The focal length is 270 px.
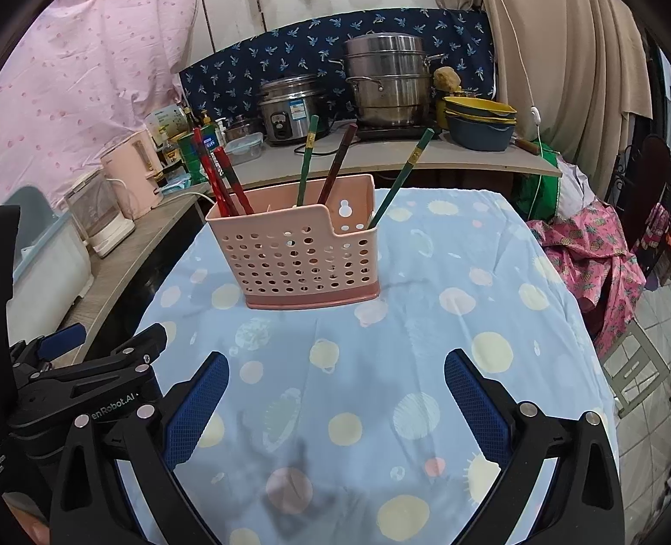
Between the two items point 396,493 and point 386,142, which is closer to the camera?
point 396,493

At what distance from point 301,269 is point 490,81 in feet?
3.588

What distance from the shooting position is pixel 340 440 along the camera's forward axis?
0.217 meters

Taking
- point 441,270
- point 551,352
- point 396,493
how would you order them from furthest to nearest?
point 441,270 > point 551,352 > point 396,493

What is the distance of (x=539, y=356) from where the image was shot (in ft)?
0.763

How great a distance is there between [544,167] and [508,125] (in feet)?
0.531

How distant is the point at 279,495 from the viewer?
180mm

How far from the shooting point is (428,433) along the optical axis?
8.15 inches

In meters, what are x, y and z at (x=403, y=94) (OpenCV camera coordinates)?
(0.205, -0.540, 0.663)

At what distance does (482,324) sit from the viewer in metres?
0.282

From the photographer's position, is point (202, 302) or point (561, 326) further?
point (202, 302)

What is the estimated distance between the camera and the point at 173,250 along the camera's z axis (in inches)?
27.31

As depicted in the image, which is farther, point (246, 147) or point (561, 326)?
point (246, 147)

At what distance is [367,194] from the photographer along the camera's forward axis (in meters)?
0.301

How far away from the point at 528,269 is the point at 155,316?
604 mm

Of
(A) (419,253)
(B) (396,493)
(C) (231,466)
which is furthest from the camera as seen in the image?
(A) (419,253)

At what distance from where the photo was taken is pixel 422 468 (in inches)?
7.20

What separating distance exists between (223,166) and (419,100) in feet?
2.509

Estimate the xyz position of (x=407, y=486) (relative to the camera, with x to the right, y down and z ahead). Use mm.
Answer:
(63, 188, 173)

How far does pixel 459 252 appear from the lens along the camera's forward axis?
382mm

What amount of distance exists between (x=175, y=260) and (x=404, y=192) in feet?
2.237

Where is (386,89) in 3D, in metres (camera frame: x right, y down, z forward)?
(0.150, -0.548, 0.652)

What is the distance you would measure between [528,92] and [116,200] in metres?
1.511
